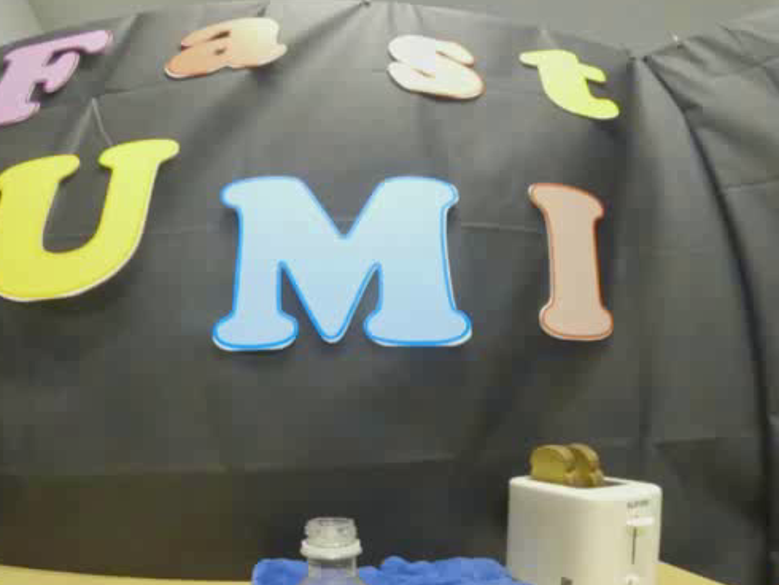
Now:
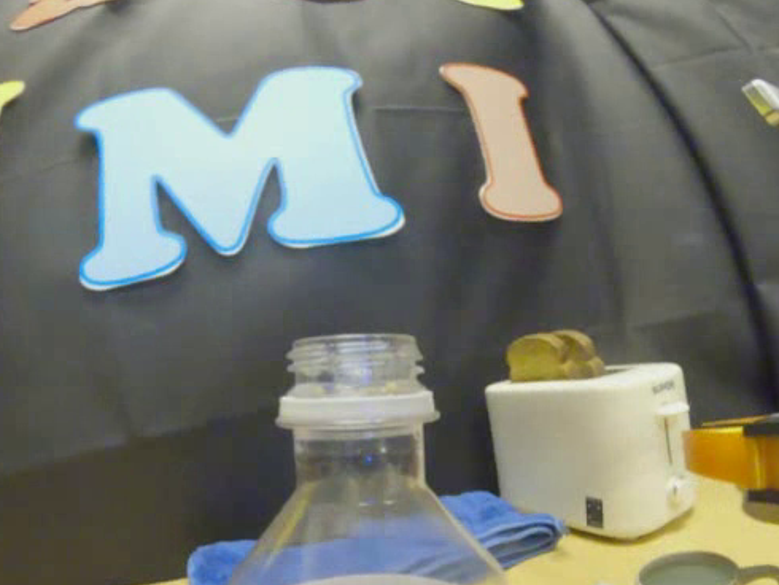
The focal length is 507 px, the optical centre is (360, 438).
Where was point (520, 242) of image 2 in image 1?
[569, 356]
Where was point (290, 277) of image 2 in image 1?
[374, 367]
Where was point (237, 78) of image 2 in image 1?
[357, 178]
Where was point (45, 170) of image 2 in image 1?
[193, 233]
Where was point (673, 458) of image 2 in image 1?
[636, 559]
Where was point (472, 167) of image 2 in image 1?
[539, 287]
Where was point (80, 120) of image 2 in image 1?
[225, 194]
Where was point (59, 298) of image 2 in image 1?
[192, 347]
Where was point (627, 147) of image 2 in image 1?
[684, 274]
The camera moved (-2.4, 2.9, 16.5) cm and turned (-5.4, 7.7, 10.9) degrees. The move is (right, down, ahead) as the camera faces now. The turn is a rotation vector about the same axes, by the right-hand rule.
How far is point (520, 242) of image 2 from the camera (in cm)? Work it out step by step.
In image 1: (569, 356)
Lens distortion: too large to triangulate
Depth by eye ≈ 59.3 cm
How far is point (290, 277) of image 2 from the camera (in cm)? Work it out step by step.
In image 1: (374, 367)
Lens distortion: too large to triangulate
Depth by eye ≈ 54.6 cm
